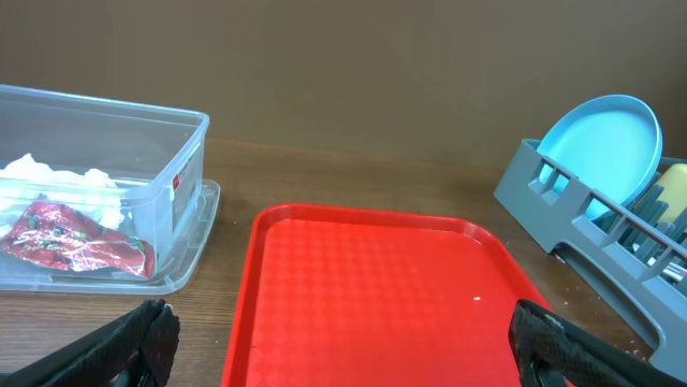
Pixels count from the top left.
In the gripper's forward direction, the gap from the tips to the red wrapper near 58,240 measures 17 cm.
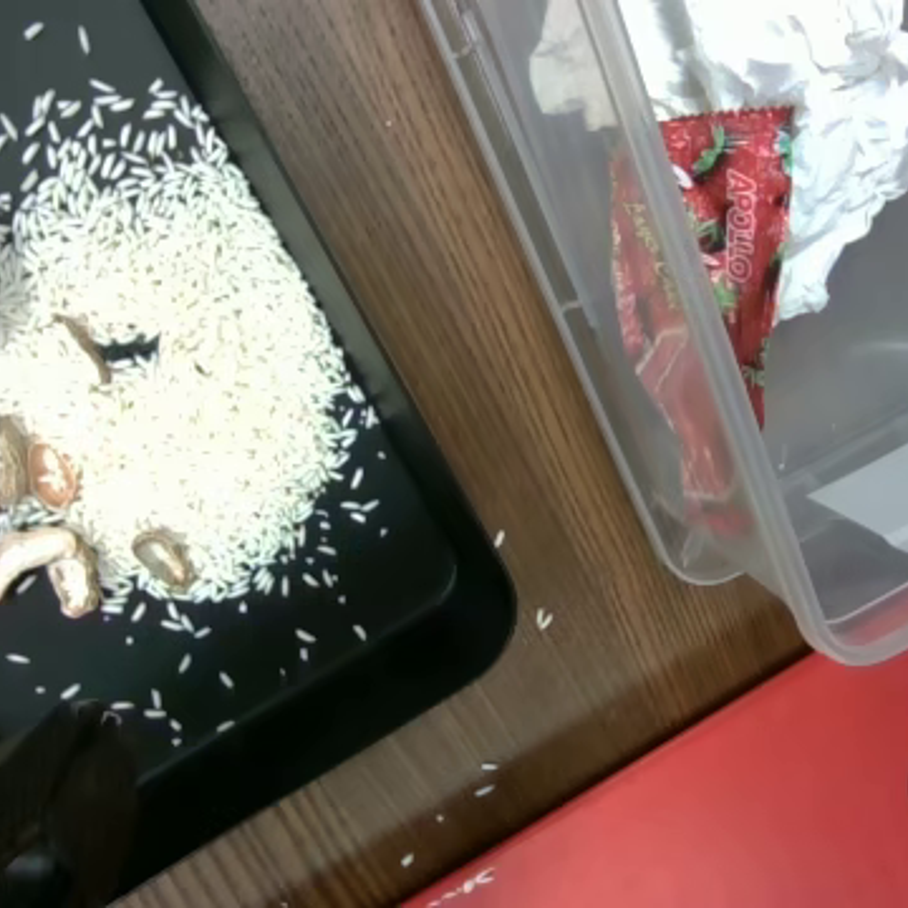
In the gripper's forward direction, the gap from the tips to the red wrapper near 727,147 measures 20 cm.
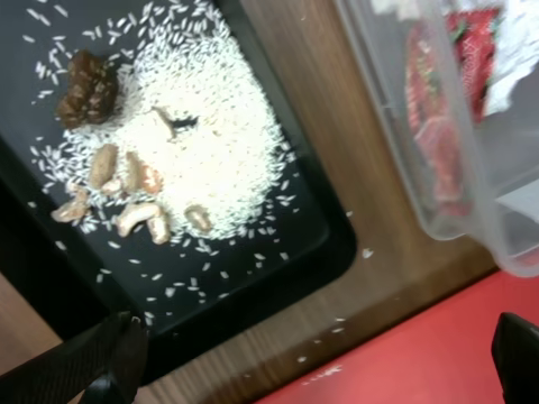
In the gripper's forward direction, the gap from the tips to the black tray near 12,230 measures 12 cm.
